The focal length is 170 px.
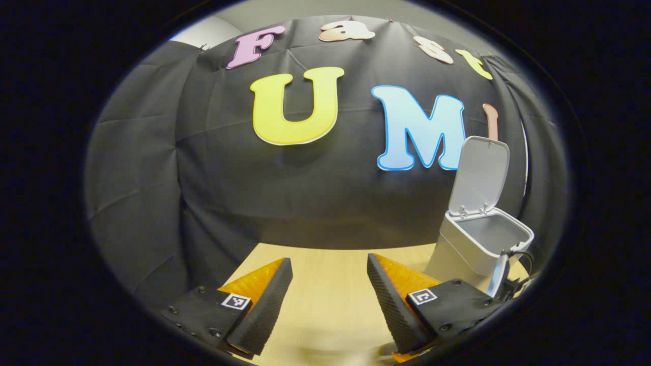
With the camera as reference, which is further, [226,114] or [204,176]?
[204,176]

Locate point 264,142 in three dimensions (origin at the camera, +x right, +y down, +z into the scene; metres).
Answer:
(-0.211, -0.167, 0.510)

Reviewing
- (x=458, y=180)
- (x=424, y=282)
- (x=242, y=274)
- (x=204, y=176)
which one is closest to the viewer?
(x=424, y=282)

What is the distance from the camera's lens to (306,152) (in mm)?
505

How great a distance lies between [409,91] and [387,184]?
0.407 m

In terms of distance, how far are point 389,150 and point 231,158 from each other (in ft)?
1.866

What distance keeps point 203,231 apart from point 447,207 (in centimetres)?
114.4

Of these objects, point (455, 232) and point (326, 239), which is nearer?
point (455, 232)

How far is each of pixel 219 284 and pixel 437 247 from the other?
4.224ft

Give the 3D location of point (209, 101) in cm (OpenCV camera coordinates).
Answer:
(-53.6, -43.7, 49.8)

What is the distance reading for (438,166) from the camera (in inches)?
17.94

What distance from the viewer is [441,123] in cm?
42.2

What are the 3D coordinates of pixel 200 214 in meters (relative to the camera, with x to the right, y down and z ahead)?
(-0.633, 0.168, 0.620)

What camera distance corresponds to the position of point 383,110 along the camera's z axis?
1.490 feet

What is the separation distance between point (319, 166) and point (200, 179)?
1.850 feet

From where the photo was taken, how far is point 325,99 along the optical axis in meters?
0.476

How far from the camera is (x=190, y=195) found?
600 mm

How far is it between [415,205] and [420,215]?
5.7cm

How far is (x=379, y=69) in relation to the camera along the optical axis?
446 millimetres

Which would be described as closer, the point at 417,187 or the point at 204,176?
the point at 417,187

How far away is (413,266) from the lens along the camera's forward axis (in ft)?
1.440

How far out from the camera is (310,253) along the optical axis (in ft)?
1.845

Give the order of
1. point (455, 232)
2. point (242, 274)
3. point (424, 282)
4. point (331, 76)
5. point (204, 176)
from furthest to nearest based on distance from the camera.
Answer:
1. point (204, 176)
2. point (331, 76)
3. point (242, 274)
4. point (455, 232)
5. point (424, 282)
